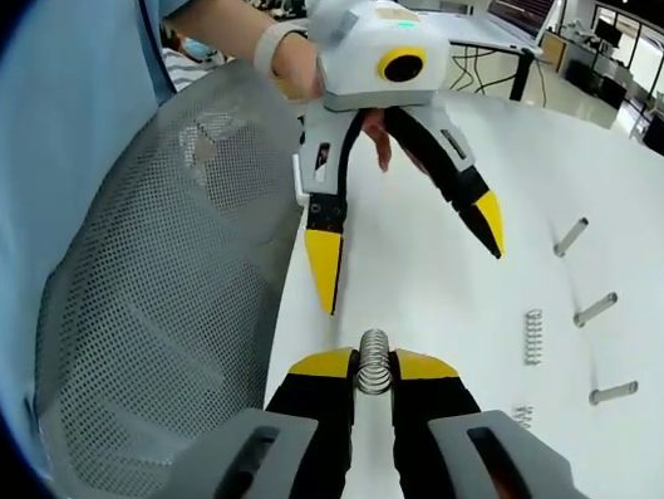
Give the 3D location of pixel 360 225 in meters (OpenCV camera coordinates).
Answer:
(0.030, -0.025, 0.275)

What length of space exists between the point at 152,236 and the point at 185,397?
12.3cm

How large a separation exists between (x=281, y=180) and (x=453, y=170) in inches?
7.71

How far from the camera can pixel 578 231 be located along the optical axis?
0.181 metres

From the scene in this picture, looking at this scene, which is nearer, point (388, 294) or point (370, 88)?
point (370, 88)

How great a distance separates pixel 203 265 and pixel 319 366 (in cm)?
15.3

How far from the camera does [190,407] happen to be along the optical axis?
15.9 centimetres

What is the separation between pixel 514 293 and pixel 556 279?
63 mm

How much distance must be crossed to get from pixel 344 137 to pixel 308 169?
0.100 ft

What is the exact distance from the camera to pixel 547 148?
321mm

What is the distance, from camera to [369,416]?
6.86 inches

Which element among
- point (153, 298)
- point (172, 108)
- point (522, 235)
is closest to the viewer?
point (153, 298)

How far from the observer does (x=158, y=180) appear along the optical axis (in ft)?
0.585

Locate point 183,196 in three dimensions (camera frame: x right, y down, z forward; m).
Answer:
(-0.127, -0.042, 0.197)

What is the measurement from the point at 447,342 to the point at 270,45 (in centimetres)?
28.7

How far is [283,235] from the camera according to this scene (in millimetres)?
290

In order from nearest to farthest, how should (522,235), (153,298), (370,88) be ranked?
(370,88) < (153,298) < (522,235)

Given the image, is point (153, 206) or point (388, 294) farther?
point (388, 294)

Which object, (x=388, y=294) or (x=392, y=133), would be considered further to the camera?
(x=388, y=294)

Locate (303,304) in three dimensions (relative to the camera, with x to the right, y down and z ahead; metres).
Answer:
(-0.026, 0.049, 0.235)

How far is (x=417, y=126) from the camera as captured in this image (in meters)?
0.164

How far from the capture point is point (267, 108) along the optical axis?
0.912 ft

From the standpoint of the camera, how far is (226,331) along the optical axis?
0.212 metres
